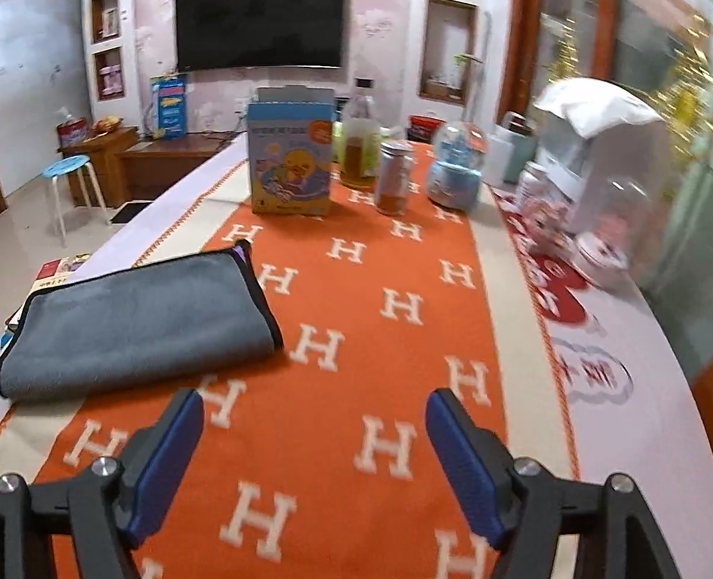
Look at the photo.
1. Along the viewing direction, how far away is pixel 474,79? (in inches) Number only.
69.3
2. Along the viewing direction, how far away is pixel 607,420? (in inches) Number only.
11.9
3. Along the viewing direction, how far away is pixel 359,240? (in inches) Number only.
20.0
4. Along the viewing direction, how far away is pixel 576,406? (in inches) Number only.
12.4
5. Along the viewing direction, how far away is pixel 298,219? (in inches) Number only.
21.3
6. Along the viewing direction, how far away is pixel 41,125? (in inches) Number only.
89.0
